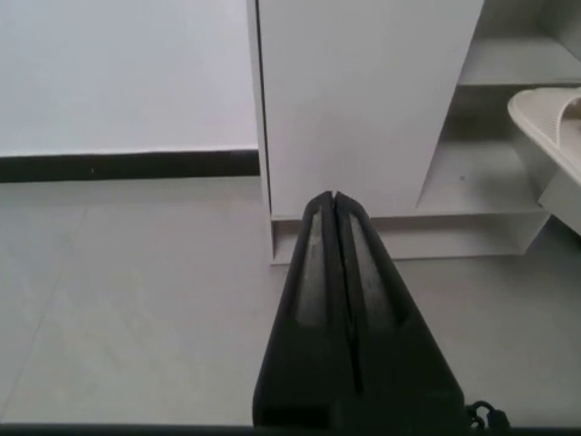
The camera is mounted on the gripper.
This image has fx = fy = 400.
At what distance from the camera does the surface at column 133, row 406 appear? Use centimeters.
54.4 centimeters

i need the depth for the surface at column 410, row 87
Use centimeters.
43.9 centimeters

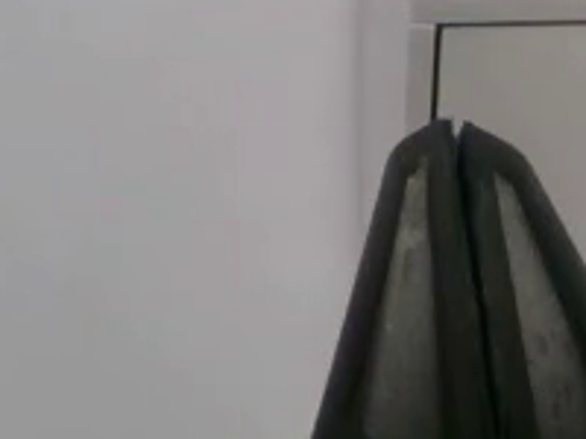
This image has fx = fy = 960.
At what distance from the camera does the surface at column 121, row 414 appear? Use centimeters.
77.8 centimeters

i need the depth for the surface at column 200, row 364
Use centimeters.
74.3 centimeters

